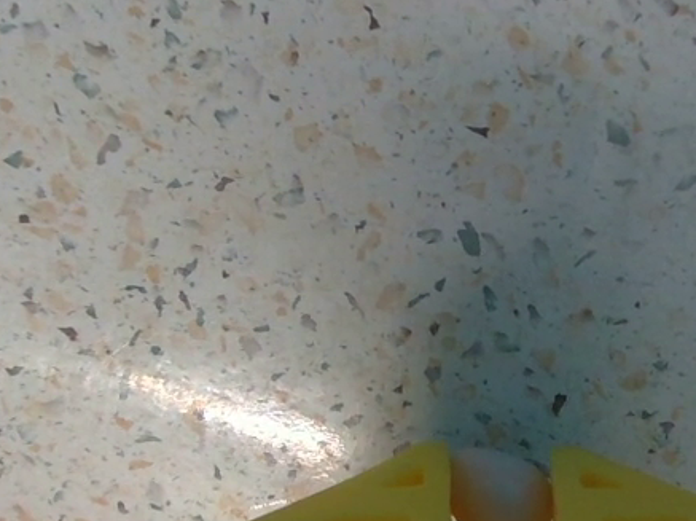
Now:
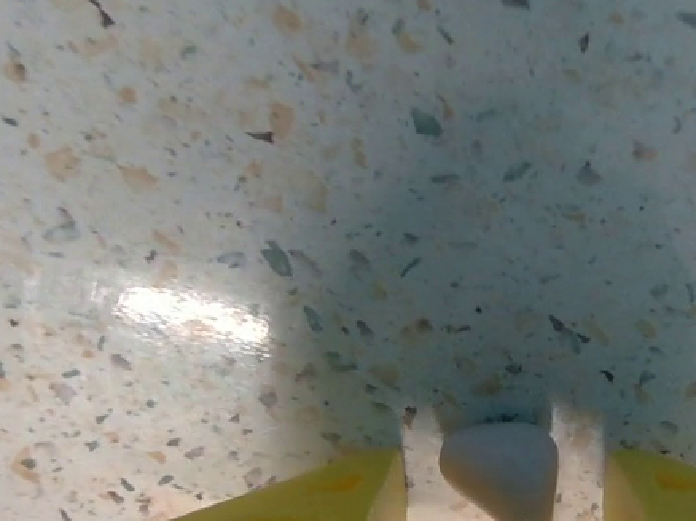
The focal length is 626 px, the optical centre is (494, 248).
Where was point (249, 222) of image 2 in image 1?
[452, 203]
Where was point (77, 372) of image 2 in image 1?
[267, 327]
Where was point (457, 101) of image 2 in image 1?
[646, 118]
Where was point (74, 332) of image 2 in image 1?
[275, 289]
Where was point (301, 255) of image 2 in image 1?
[491, 238]
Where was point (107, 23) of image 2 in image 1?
[374, 26]
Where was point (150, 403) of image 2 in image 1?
[324, 366]
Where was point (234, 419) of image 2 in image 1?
[398, 390]
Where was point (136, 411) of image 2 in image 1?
[310, 372]
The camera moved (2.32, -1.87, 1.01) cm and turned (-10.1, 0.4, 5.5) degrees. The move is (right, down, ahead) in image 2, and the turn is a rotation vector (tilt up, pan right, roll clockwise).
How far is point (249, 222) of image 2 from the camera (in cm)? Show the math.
In image 1: (452, 203)
Lens distortion: small
Without the rotation = (452, 203) rotated by (10.1, -0.4, -5.5) degrees = (437, 94)
Parallax in x = 437 - 249 = 188 px
Pixels from centre = 437 - 494 = -57 px
Depth = (focal length * move right - pixels from centre * move ahead) / parallax = (626 * 2.32 - (-57) * 1.01) / 188 = (1452.32 - (-57.57)) / 188 = 1509.89 / 188 = 8.0 cm
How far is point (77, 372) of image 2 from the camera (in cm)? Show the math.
In image 1: (267, 327)
Lens distortion: small
Without the rotation = (267, 327) rotated by (10.1, -0.4, -5.5) degrees = (268, 238)
Parallax in x = 268 - 77 = 191 px
Pixels from centre = 268 - 494 = -226 px
Depth = (focal length * move right - pixels from centre * move ahead) / parallax = (626 * 2.32 - (-226) * 1.01) / 191 = (1452.32 - (-228.26)) / 191 = 1680.58 / 191 = 8.8 cm
